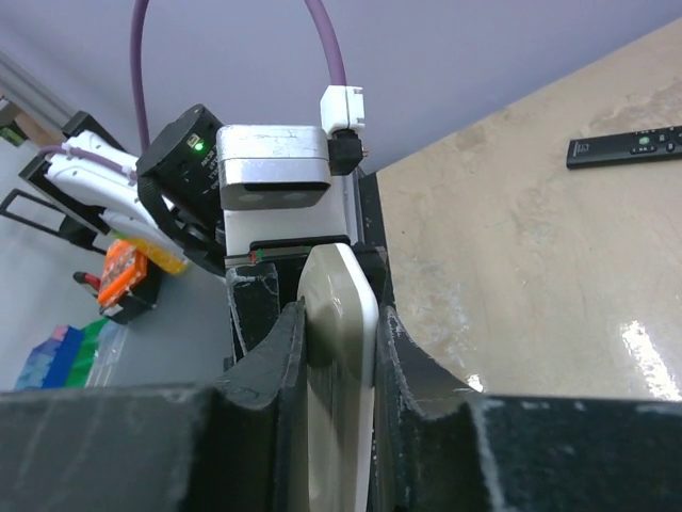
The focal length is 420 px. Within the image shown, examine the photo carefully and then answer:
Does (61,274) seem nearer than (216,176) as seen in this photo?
No

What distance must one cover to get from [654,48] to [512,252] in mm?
318

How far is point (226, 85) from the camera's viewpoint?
1.904 feet

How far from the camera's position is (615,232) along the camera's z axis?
1.321 feet

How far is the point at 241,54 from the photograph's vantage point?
0.55m

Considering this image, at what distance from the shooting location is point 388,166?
656 mm

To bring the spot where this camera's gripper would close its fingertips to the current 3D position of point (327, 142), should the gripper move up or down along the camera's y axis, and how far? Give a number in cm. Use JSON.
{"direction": "up", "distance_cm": 6.4}

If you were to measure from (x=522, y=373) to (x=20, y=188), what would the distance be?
8.384 feet

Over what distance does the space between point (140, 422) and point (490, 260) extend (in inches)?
18.20

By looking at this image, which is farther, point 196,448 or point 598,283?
point 598,283

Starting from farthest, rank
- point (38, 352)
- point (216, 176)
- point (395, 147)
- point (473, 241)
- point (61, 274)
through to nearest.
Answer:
point (61, 274)
point (38, 352)
point (395, 147)
point (473, 241)
point (216, 176)

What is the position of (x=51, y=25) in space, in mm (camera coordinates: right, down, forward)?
(-369, -294, 513)

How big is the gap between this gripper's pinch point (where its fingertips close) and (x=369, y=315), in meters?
0.04

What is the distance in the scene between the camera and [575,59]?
0.56 metres

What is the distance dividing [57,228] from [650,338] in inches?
103.17

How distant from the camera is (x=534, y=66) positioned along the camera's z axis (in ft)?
1.87

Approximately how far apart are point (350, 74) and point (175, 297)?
0.49 meters

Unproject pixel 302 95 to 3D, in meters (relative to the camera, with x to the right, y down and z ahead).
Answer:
(-0.067, -0.237, 0.595)

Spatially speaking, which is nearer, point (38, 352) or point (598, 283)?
point (598, 283)

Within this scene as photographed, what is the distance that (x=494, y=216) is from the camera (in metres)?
0.49

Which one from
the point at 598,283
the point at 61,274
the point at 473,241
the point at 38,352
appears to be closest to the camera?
the point at 598,283

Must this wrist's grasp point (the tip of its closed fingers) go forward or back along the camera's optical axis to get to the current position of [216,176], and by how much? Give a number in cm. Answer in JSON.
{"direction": "forward", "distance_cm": 8.8}

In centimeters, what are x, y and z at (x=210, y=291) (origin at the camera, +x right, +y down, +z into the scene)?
(-23.5, 4.9, 70.7)

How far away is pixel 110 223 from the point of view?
1.574 feet

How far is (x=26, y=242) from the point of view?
211.6 centimetres

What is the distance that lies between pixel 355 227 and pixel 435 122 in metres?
0.20

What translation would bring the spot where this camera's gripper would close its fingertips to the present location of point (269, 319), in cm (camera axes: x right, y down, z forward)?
(-3.5, 0.8, 3.8)
